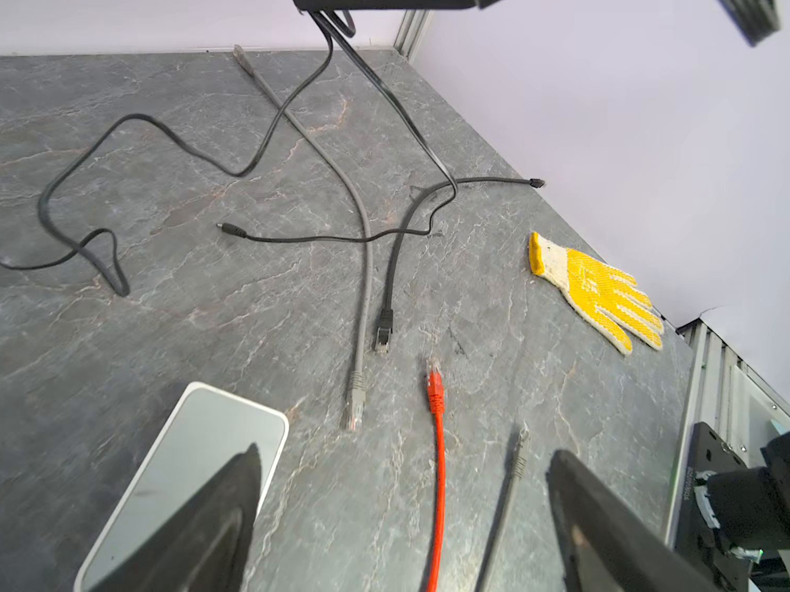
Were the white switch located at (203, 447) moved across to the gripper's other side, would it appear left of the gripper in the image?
no
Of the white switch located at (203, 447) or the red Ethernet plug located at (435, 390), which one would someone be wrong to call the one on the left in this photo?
the red Ethernet plug
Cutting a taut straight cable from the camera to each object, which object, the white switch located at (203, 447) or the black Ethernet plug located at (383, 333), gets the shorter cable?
the white switch
